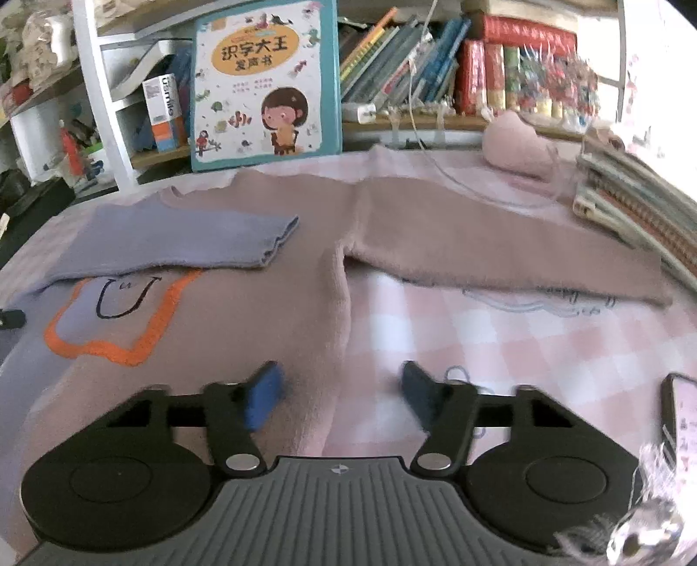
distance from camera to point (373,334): 7.4 in
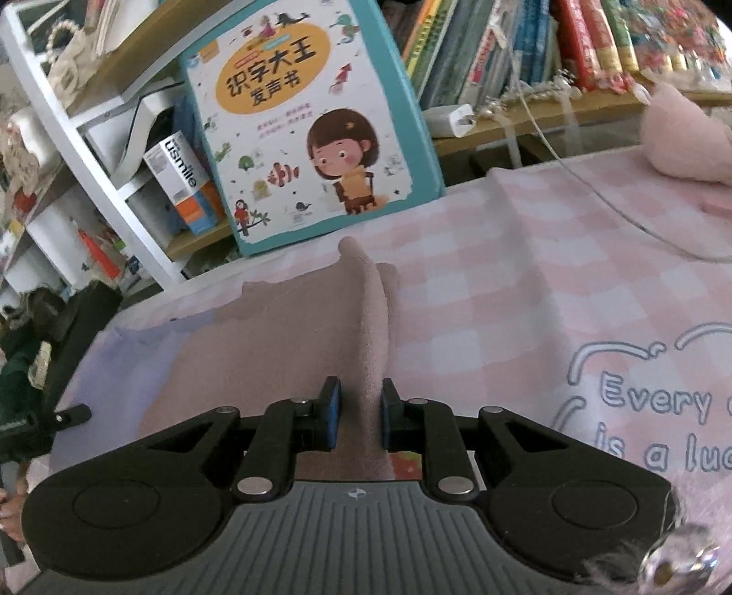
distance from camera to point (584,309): 6.1 in
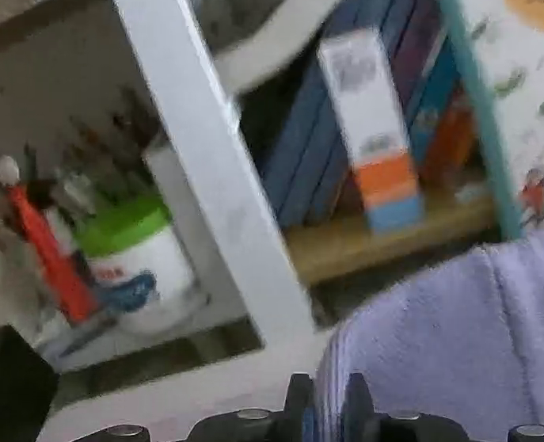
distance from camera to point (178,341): 19.8 in
